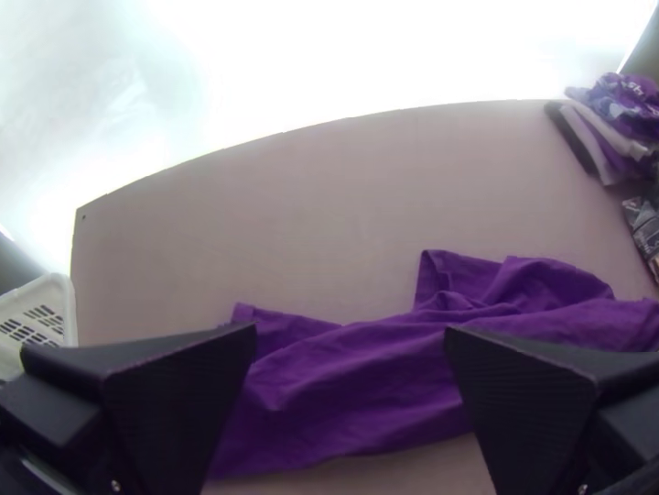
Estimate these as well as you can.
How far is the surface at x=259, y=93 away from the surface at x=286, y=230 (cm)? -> 29.0 cm
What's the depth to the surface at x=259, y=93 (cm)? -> 49.9 cm
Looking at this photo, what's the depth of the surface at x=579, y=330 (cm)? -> 24.1 cm
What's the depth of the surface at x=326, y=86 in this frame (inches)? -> 19.9 in
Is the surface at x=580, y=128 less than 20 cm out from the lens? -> No
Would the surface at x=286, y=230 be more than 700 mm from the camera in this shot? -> No
